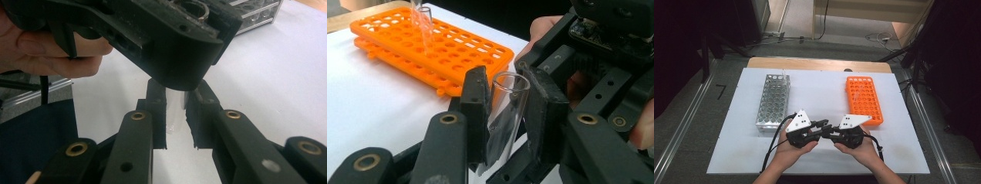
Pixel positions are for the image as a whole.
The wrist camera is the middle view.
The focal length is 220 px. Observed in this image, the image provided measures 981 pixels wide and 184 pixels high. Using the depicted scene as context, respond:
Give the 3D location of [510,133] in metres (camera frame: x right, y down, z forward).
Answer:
(0.008, 0.017, 0.091)

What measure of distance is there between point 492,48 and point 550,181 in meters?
0.21

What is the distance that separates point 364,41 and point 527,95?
1.159 ft

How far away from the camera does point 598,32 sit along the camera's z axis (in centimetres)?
12.7

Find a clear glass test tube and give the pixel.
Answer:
[505, 112]

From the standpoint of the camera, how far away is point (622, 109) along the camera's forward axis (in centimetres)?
10.7

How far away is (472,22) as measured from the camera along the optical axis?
0.53m

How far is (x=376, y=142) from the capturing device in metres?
0.24

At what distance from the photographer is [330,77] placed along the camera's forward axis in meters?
0.31

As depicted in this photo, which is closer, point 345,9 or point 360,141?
point 360,141

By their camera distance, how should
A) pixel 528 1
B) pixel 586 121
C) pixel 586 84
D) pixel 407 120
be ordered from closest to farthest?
pixel 586 121 → pixel 586 84 → pixel 407 120 → pixel 528 1

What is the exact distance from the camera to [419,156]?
5.6cm

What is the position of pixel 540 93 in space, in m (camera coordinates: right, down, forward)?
(0.018, 0.000, 0.082)

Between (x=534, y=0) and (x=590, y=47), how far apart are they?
3.239ft

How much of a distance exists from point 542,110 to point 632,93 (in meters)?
0.06

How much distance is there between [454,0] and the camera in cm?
129.7

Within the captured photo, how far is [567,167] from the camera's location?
7.6 cm

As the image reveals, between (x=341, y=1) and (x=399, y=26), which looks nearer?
(x=399, y=26)
